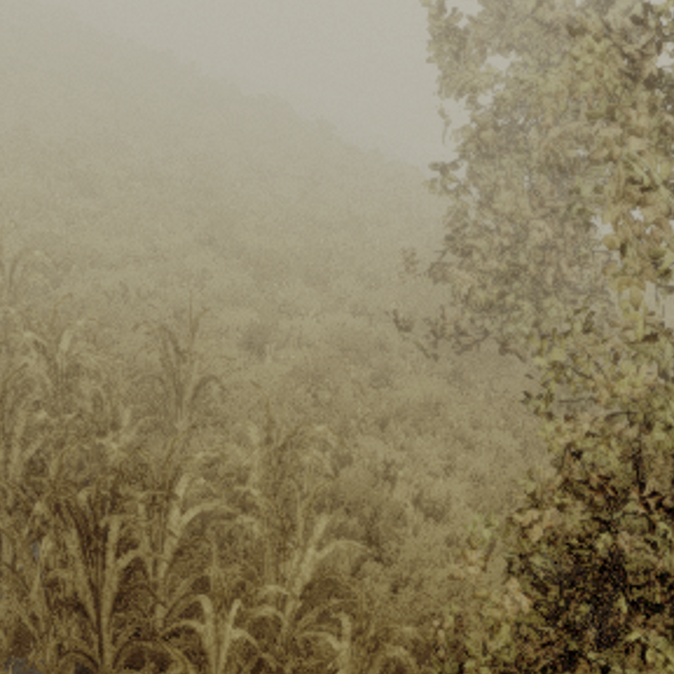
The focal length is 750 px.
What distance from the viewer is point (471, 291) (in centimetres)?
777

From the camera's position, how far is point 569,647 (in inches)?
128

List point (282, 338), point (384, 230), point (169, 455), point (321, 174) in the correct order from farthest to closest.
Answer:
point (321, 174)
point (384, 230)
point (282, 338)
point (169, 455)

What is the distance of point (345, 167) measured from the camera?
17.3 metres

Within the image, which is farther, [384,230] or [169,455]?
[384,230]

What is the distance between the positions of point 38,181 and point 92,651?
8959 mm

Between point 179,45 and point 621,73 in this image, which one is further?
point 179,45

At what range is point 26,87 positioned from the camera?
1806cm

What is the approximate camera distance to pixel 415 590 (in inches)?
230

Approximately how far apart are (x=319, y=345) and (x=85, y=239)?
3.61 metres

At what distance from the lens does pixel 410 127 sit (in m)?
28.5

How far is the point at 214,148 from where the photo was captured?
17.7 m

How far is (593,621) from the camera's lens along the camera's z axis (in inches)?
130

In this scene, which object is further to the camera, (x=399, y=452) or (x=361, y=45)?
(x=361, y=45)

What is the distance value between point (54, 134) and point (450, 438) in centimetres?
1025

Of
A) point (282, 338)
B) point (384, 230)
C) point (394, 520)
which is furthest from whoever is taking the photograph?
point (384, 230)

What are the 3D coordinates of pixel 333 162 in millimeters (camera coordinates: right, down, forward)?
(84, -4130, 18536)

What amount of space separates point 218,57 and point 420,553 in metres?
30.3

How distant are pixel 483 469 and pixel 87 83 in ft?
53.0

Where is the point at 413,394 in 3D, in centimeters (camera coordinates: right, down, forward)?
(92, 67, 856)

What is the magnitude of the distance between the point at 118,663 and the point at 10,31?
23217 millimetres

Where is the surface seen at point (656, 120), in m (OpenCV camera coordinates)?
(1.84, -1.25, 4.08)

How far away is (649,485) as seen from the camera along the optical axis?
3.38 metres
